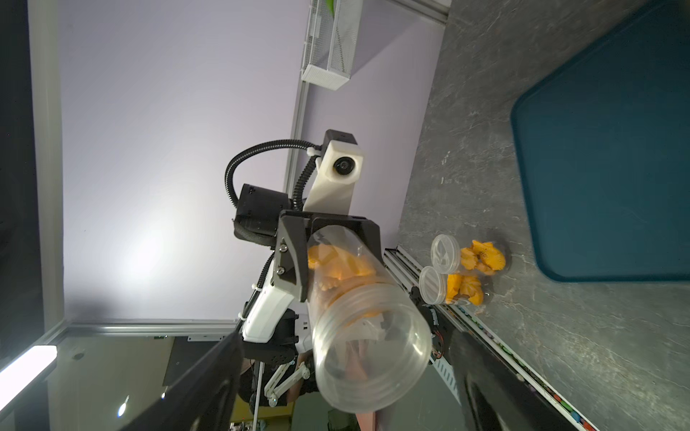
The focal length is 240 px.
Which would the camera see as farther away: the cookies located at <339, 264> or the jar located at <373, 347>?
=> The cookies
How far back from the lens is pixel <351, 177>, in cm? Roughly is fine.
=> 23 centimeters
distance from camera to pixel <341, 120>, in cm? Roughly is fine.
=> 72 centimeters
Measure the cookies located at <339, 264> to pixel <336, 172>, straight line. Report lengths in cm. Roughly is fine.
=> 9 centimeters
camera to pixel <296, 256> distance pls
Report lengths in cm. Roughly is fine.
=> 19 centimeters
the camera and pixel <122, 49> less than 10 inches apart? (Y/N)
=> N
